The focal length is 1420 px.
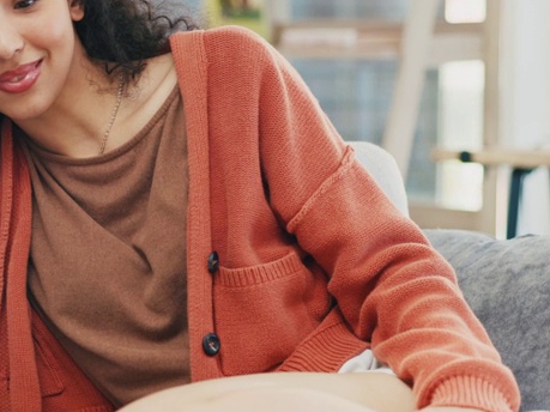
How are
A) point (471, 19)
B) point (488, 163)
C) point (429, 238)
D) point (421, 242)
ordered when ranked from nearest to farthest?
point (421, 242) → point (429, 238) → point (488, 163) → point (471, 19)

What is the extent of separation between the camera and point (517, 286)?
5.49 ft

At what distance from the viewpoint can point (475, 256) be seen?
1772 millimetres

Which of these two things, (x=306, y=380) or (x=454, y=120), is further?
(x=454, y=120)

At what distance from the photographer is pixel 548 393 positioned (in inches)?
62.4

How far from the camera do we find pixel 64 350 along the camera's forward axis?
5.55 ft

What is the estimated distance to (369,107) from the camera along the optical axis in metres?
4.20

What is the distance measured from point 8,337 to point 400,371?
0.49 meters

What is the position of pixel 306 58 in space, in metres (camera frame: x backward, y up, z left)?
(-3.81, 0.39, -0.08)

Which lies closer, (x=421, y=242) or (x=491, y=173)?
(x=421, y=242)

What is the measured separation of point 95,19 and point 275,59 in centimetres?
23

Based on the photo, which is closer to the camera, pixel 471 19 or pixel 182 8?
pixel 182 8

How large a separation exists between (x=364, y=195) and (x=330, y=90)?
275 cm

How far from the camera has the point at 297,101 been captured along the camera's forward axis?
1.67 meters

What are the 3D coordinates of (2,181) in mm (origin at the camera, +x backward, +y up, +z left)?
(-1714, 30, 330)

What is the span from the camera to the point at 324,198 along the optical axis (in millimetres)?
1606

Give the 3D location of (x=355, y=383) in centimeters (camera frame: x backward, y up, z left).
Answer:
(-143, -18, -8)

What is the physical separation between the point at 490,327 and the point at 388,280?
0.61 ft

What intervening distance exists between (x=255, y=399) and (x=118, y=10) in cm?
65

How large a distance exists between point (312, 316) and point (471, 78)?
224cm

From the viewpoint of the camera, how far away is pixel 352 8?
4.12 meters

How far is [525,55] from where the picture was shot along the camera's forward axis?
3689 millimetres

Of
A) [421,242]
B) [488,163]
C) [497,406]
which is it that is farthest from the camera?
[488,163]
